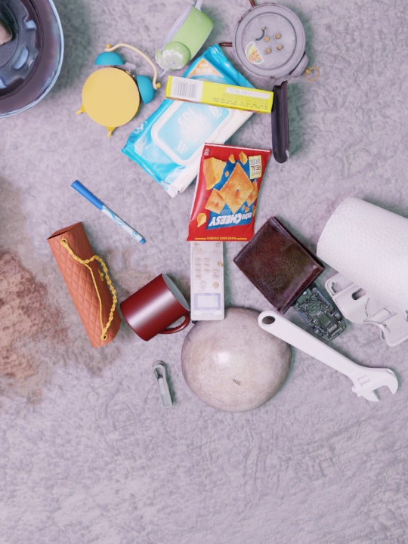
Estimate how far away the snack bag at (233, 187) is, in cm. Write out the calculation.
Edges: (237, 146), (220, 241)
Actual size across the line of sight ≈ 14.3 cm
Size in the image = sqrt((237 - 220)^2 + (241 - 146)^2) = 97 px
Focal length ≈ 690 px
Depth = focal length * actual size / size in the image = 690 * 14.3 / 97 = 101.7 cm
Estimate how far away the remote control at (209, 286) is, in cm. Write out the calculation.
Edges: (207, 241), (206, 320)
Actual size across the line of sight ≈ 12.1 cm
Size in the image = sqrt((207 - 206)^2 + (320 - 241)^2) = 79 px
Depth = focal length * actual size / size in the image = 690 * 12.1 / 79 = 105.7 cm
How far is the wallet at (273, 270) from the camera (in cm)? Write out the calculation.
Edges: (251, 239), (304, 291)
Actual size across the line of sight ≈ 11.4 cm
Size in the image = sqrt((304 - 251)^2 + (291 - 239)^2) = 74 px
Depth = focal length * actual size / size in the image = 690 * 11.4 / 74 = 106.3 cm
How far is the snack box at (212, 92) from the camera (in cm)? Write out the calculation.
Edges: (165, 86), (272, 103)
Actual size across the line of sight ≈ 15.0 cm
Size in the image = sqrt((272 - 165)^2 + (103 - 86)^2) = 108 px
Depth = focal length * actual size / size in the image = 690 * 15.0 / 108 = 95.8 cm
